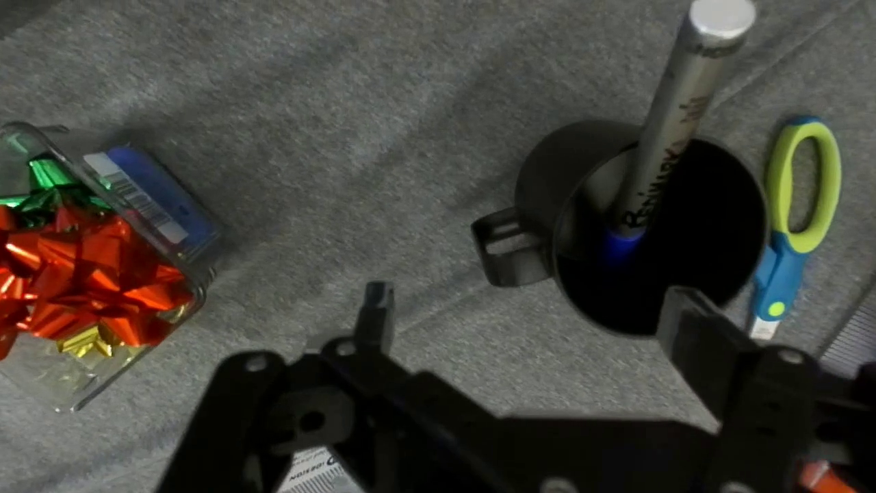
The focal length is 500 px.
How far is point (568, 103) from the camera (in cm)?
28.3
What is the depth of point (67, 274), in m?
0.206
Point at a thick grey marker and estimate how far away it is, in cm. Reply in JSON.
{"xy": [676, 114], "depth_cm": 14.6}
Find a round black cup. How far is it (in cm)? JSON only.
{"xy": [701, 247], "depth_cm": 22.6}
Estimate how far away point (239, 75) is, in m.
0.269
